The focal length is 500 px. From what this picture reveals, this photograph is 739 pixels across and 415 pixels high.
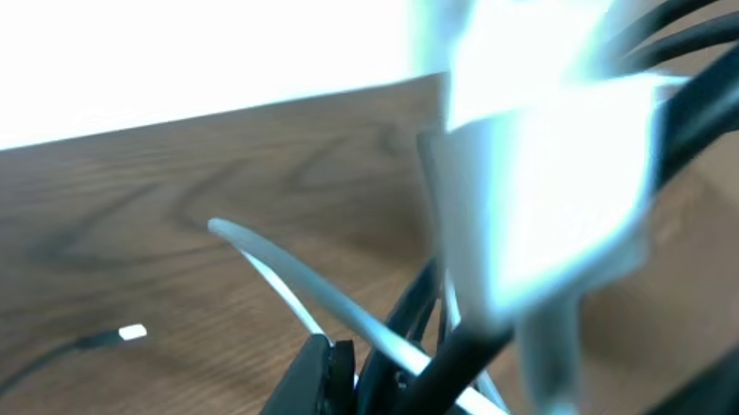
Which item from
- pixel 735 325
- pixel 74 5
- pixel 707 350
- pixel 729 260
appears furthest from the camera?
pixel 729 260

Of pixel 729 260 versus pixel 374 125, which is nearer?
pixel 374 125

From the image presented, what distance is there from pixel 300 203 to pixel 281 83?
0.449 feet

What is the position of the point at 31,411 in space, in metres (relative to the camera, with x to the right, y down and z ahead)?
(-0.193, 0.116, 0.283)

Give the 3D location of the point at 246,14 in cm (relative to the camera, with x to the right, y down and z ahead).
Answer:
(-10.4, -16.3, 41.2)

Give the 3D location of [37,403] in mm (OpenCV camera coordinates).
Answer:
(-191, 113, 286)

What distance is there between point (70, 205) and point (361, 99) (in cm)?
33.2

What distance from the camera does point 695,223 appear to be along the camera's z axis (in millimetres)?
720

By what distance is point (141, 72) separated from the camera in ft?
1.30

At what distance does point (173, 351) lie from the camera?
0.33 metres

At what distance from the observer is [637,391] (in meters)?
0.47

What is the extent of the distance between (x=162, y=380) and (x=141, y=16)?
25.7cm

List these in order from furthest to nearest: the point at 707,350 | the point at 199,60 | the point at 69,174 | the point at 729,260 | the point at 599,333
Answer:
the point at 729,260 → the point at 707,350 → the point at 599,333 → the point at 199,60 → the point at 69,174

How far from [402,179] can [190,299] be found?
255 mm

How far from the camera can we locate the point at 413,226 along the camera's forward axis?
1.614ft

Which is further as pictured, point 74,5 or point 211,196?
point 211,196

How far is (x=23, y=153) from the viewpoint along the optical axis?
1.238ft

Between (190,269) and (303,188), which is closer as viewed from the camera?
(190,269)

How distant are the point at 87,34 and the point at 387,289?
0.30 meters

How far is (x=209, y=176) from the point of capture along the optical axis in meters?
0.43

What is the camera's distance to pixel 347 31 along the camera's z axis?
0.50 metres

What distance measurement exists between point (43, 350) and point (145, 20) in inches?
9.31

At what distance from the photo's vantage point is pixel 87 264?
1.133 ft
